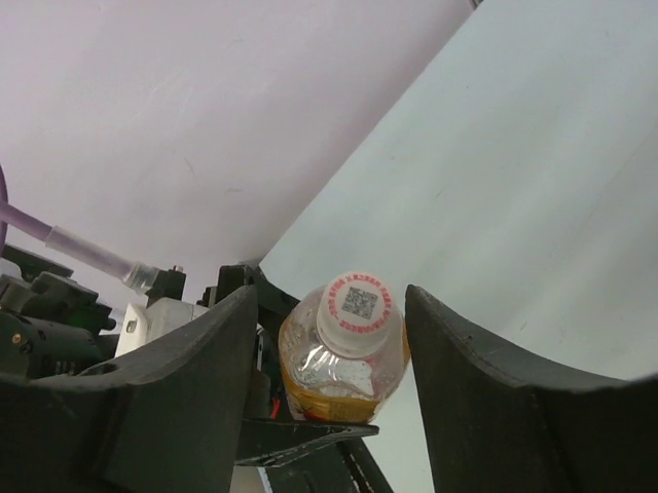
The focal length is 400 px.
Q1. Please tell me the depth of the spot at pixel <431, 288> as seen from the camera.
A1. 54.1 centimetres

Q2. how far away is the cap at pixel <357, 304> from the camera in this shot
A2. 17.3 centimetres

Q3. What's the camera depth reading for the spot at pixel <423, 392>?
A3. 11.9 centimetres

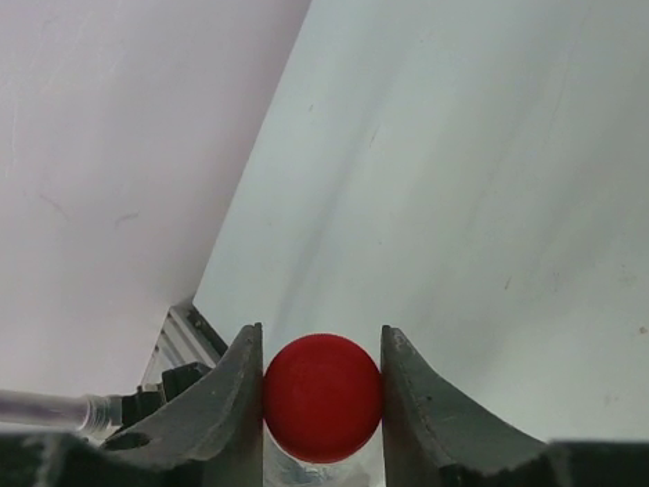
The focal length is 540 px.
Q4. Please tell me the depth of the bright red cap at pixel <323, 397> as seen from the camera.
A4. 9.3 centimetres

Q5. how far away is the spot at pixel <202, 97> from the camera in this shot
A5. 79.3 centimetres

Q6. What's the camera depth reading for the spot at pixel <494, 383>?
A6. 40.9 centimetres

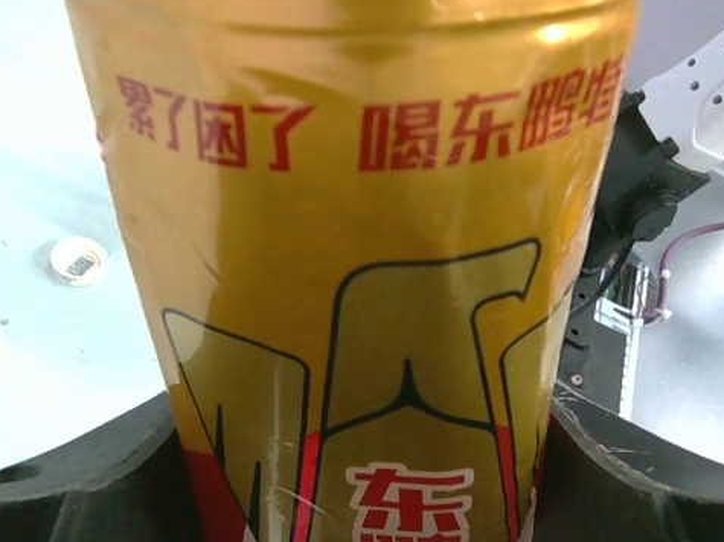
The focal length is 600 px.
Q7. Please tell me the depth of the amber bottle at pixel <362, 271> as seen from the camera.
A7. 6.6 centimetres

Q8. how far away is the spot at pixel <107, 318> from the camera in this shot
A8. 36.9 centimetres

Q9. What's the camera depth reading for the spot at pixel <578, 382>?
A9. 44.9 centimetres

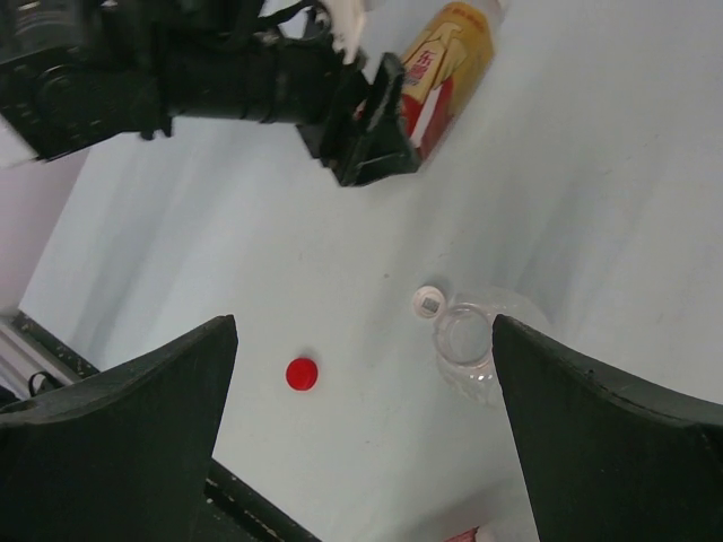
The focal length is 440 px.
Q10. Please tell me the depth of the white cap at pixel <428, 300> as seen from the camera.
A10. 41.1 centimetres

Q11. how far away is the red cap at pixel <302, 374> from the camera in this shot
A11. 44.2 centimetres

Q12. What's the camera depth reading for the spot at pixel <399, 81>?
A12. 28.8 centimetres

